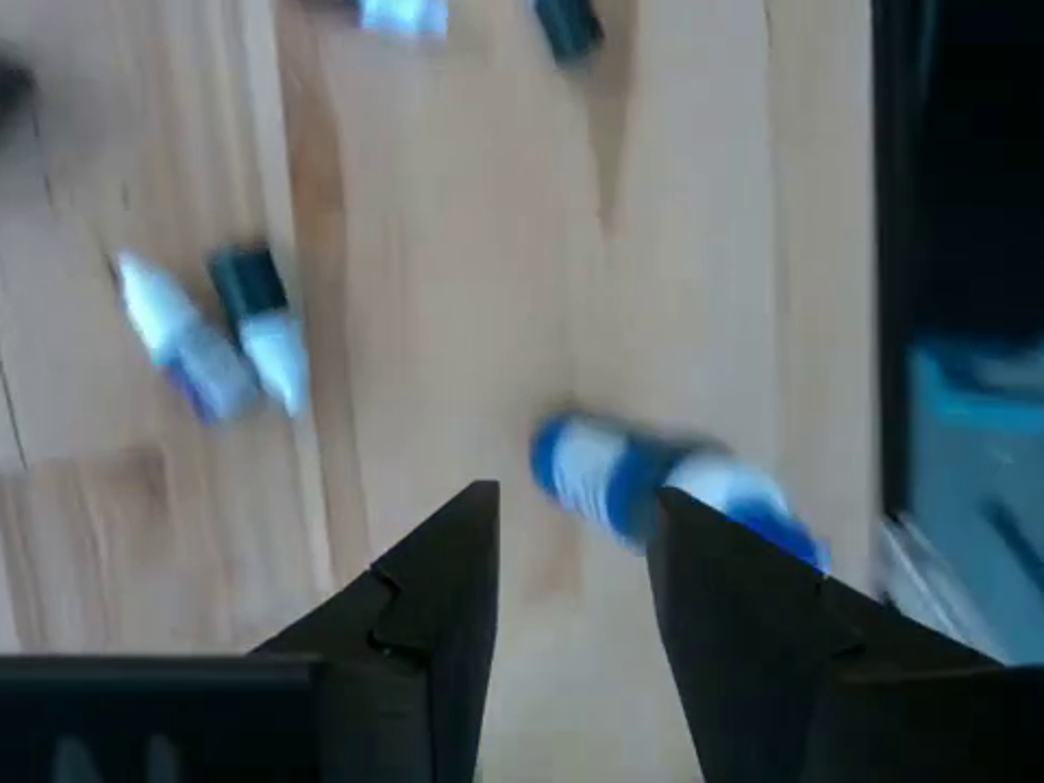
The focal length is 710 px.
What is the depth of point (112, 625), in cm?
20.4
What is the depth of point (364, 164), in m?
0.216
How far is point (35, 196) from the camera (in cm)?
18.9
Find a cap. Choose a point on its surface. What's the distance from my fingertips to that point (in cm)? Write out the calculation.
Where the fingertips would meet: pixel (587, 521), depth ~ 11.0 cm
Cap: pixel (244, 275), depth ~ 19.3 cm
Forward = object depth - fingertip depth = 19.3 - 11.0 = 8.3 cm
Right of the fingertips ~ -8.6 cm
Down from the fingertips ~ -5.3 cm
Distance = sqrt(forward**2 + right**2 + down**2) = sqrt(8.3**2 + (-8.6)**2 + (-5.3)**2) = 13.1 cm
